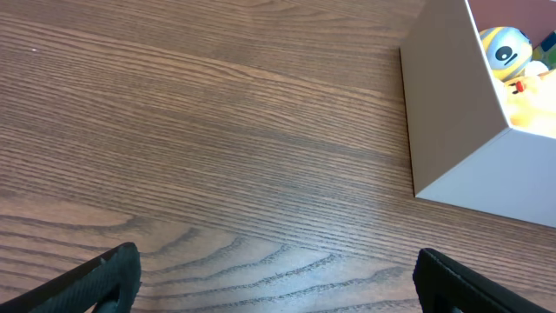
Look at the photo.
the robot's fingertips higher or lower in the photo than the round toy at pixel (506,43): Lower.
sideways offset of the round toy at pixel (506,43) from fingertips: Right: 8 inches.
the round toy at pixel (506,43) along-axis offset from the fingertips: 8 inches.
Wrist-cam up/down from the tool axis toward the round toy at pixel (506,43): Up.
